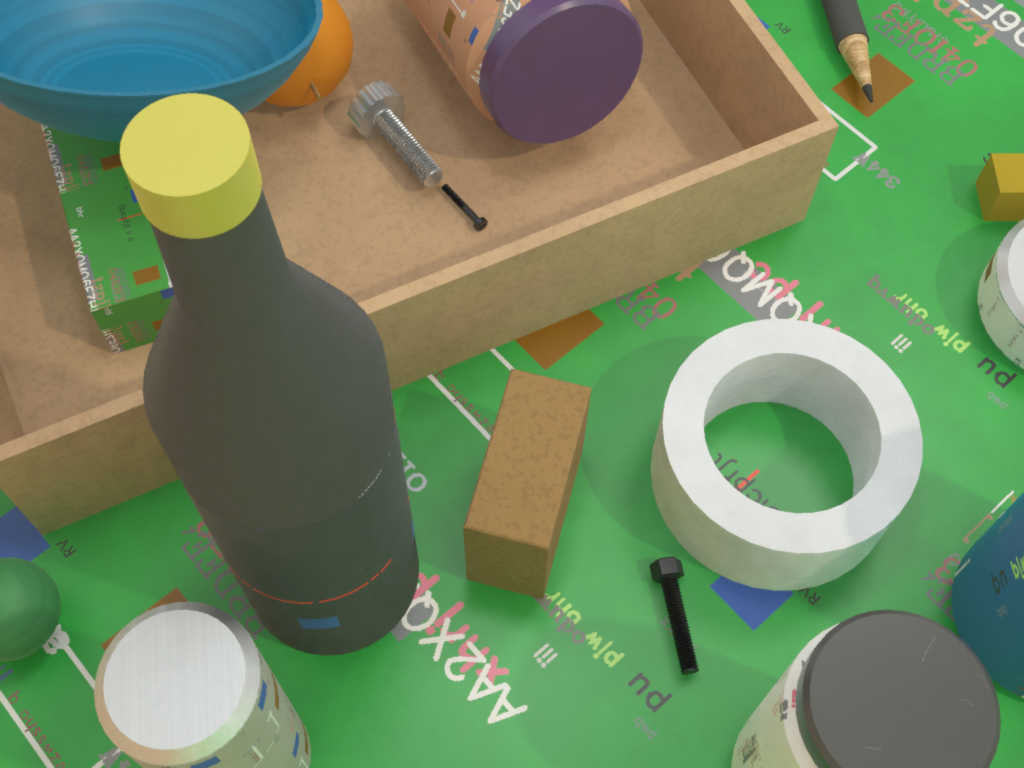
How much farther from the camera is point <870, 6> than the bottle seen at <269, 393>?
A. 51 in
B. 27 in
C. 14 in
C. 14 in
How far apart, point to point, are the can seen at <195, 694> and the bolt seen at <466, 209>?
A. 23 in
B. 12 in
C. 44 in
B. 12 in
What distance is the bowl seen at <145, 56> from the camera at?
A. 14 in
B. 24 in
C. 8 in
B. 24 in
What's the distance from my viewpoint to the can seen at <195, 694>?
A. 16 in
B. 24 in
A. 16 in
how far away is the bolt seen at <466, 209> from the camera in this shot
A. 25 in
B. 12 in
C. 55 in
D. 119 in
A. 25 in
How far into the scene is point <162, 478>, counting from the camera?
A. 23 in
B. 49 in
A. 23 in
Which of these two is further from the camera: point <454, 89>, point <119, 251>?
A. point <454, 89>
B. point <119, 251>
A. point <454, 89>
